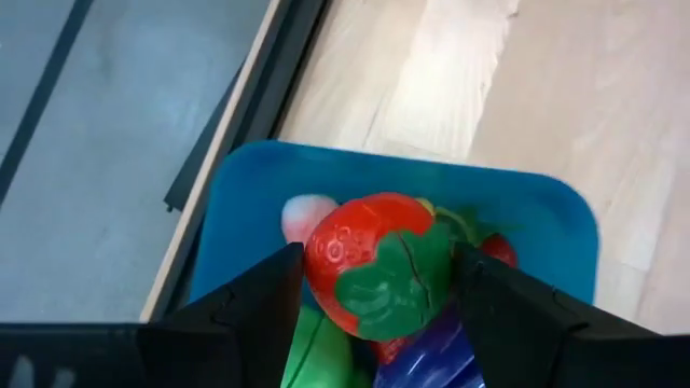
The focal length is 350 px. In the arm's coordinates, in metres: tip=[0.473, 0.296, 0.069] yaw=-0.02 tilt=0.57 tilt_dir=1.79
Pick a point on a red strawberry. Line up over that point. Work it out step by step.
Red strawberry: at (372, 274)
Going straight down, the gripper lands at: (380, 258)
Offset right in the picture ~ -0.001 m
Offset up in the picture ~ -0.005 m
Picture right, in the arm's axes = (cos(yaw), sin(yaw)) = (cos(-0.02), sin(-0.02)) = (1.000, -0.020)
Picture up, in the arm's axes = (-sin(yaw), cos(yaw)) = (0.020, 1.000)
Move = offset right * picture right + offset up * picture up = -0.001 * (1.000, -0.020) + (-0.005) * (0.020, 1.000) = (-0.001, -0.005) m
Goal = tip + move = (0.473, 0.296) + (-0.001, -0.005) = (0.472, 0.291) m
Length of the move = sqrt((-0.001)**2 + (-0.005)**2) = 0.005 m
Lined up before the move (within 0.02 m)? 0.005 < 0.02, so yes
